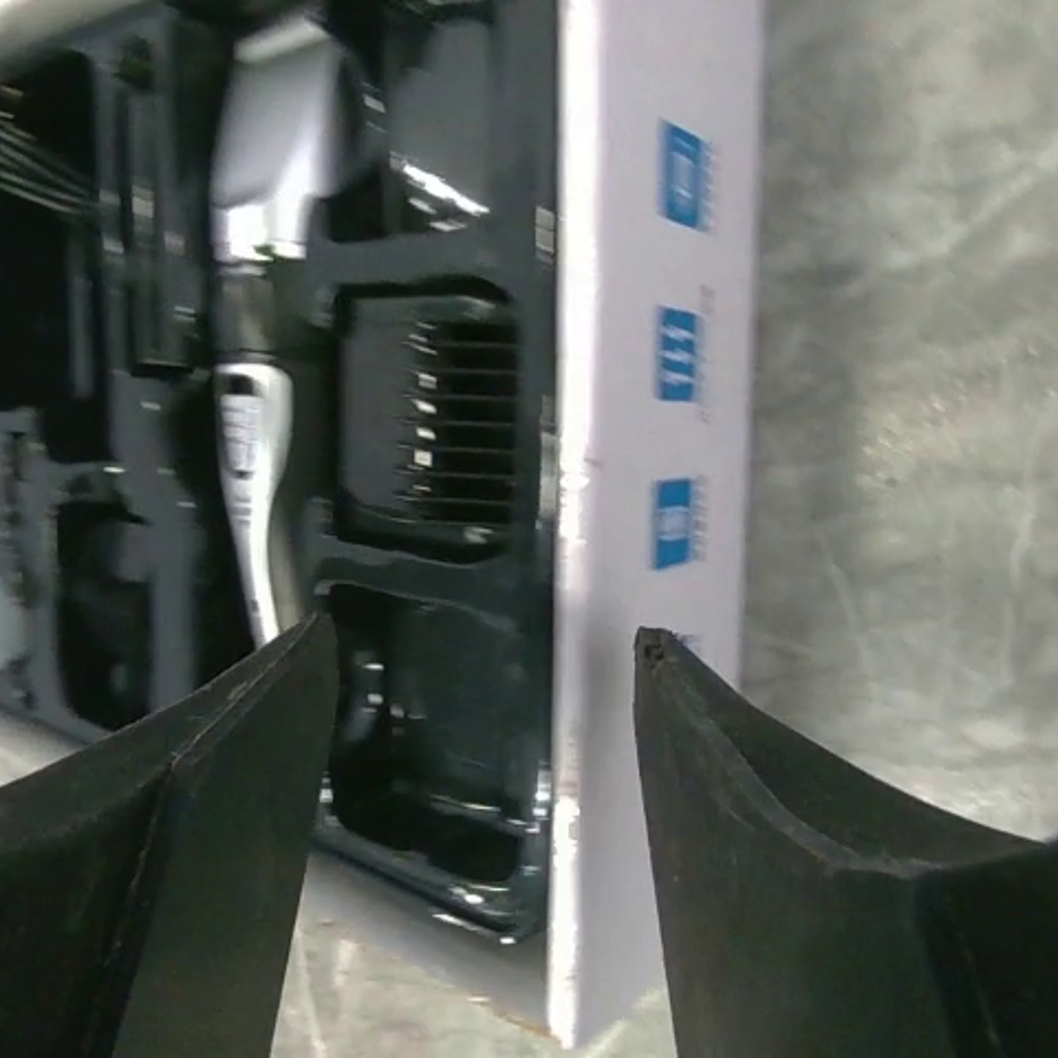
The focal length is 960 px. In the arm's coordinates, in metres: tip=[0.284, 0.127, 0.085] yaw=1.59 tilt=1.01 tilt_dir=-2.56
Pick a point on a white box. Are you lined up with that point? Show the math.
White box: at (664, 56)
Where the gripper would land if it went straight down: (540, 631)
Gap right in the image ≈ 0.016 m
Gap up in the image ≈ 0.093 m
Image right, in the arm's axes = (cos(yaw), sin(yaw)) = (cos(1.59), sin(1.59)) = (-0.019, 1.000)
Image up, in the arm's axes = (-sin(yaw), cos(yaw)) = (-1.000, -0.019)
Move = gap right * image right + gap up * image up = 0.016 * (-0.019, 1.000) + 0.093 * (-1.000, -0.019) = (-0.093, 0.014) m
Goal = tip + move = (0.284, 0.127) + (-0.093, 0.014) = (0.191, 0.141) m
Length of the move = sqrt((-0.093)^2 + 0.014^2) = 0.094 m
Lined up (within 0.02 m)? 0.094 >= 0.02, so no
